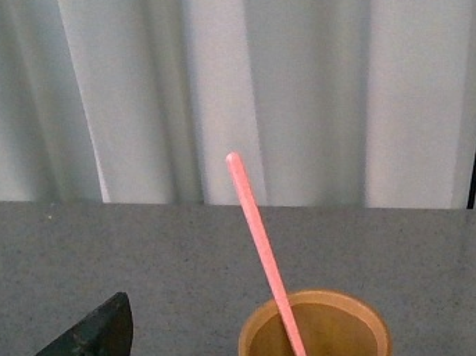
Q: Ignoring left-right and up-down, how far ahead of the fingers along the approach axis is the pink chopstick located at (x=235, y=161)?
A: 189 mm
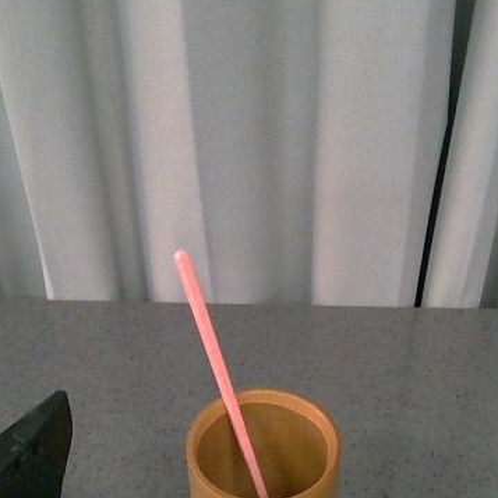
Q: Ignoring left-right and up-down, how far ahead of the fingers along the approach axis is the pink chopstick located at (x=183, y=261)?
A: 186 mm
